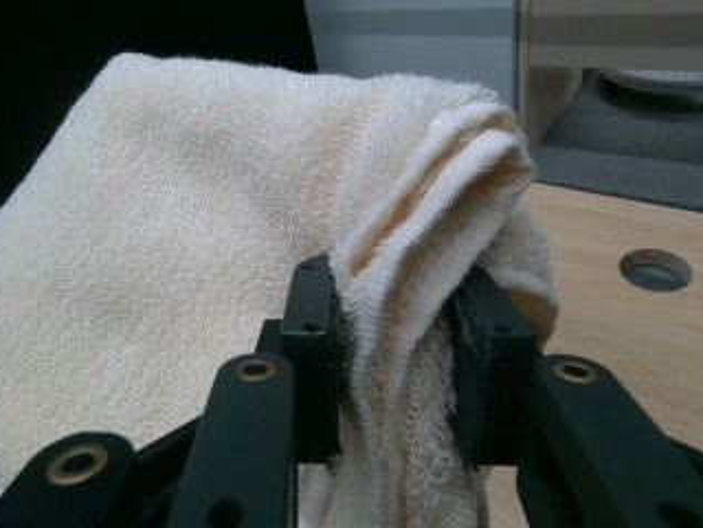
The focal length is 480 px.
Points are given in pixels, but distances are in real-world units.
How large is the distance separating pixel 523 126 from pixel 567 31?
0.294 m

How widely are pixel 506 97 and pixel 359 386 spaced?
4.964 ft

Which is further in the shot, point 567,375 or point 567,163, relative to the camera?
point 567,163

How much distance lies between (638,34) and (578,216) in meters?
1.017

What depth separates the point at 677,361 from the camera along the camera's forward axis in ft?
1.027

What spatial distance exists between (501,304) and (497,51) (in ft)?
4.799

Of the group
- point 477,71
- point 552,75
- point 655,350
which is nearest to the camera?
point 655,350

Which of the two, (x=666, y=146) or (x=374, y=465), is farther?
(x=666, y=146)

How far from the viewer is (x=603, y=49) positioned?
1.228 meters

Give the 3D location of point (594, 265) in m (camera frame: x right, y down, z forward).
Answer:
(0.197, 0.001, 0.390)

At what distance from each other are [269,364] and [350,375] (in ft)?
0.059

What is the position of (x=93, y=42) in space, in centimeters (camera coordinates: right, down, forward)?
(-52.8, -45.2, 96.1)

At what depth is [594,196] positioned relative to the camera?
1.489 feet

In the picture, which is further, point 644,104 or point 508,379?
point 644,104

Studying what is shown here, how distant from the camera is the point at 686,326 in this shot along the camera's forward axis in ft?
1.086

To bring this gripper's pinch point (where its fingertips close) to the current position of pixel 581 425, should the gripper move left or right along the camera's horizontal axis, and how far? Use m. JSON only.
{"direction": "right", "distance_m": 0.020}

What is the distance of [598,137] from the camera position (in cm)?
156.2

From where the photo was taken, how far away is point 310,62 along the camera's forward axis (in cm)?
148.6

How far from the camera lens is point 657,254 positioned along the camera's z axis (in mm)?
386

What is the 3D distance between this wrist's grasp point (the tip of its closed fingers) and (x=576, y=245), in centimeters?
35.3

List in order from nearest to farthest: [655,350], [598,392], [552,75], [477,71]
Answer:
[598,392], [655,350], [477,71], [552,75]

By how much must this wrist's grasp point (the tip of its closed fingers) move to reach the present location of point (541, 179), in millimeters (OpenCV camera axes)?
(573, -265, 1352)

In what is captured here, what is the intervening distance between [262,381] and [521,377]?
0.127ft

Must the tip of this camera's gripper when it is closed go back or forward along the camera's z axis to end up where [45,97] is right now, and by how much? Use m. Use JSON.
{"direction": "forward", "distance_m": 0.799}

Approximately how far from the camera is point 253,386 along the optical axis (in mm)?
65

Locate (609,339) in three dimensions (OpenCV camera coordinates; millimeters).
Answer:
(181, 53, 337)

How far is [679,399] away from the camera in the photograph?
295 mm
